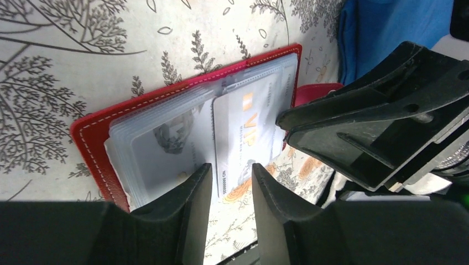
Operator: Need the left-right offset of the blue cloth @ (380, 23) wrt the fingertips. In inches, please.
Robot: Something like 4.9 inches right.
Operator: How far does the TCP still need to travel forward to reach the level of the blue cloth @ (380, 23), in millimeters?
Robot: About 119 millimeters.
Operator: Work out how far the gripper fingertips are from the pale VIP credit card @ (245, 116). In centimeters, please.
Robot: The fingertips are 3.3 centimeters from the pale VIP credit card @ (245, 116).
